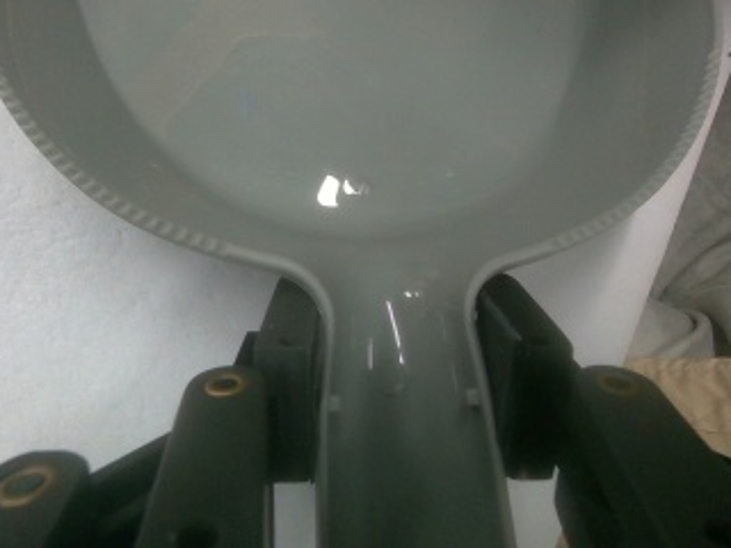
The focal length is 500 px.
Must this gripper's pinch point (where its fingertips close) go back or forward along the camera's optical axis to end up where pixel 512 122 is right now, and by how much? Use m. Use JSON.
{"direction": "forward", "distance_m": 0.029}

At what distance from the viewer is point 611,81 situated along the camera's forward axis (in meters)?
0.136

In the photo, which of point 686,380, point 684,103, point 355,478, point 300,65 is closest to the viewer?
point 355,478

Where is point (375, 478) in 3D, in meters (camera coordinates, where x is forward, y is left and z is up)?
(0.073, -0.001, -0.030)

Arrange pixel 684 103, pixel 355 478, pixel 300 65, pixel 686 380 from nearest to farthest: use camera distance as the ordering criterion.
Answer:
1. pixel 355 478
2. pixel 684 103
3. pixel 300 65
4. pixel 686 380

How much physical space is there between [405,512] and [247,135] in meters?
0.095

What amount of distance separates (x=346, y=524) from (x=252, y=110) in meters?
0.101

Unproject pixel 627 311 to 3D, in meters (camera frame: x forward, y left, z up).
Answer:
(0.140, -0.073, -0.010)

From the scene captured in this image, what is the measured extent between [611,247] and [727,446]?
13.7cm

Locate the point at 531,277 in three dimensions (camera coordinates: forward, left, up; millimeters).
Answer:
(128, -42, -1)

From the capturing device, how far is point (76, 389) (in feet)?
0.362

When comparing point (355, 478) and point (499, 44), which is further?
point (499, 44)

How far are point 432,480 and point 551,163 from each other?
9.3 cm

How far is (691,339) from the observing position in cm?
28.3

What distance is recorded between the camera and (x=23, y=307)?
0.371 feet

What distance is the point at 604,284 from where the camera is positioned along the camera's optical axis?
14.1 centimetres

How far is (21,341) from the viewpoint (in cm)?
11.1

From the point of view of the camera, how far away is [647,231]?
0.149m

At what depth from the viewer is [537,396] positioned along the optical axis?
0.247 feet

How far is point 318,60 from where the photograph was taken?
13.7 cm

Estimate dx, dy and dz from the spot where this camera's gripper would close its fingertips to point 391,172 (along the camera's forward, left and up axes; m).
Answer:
(0.015, -0.002, 0.034)

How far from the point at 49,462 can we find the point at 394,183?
3.73 inches

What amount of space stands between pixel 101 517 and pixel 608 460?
61mm

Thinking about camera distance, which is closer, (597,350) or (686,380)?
(597,350)

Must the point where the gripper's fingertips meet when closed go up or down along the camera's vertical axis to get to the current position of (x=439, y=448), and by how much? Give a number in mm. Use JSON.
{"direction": "down", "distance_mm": 19}

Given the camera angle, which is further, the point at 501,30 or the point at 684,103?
the point at 501,30

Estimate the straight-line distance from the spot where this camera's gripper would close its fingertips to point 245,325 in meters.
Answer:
0.034
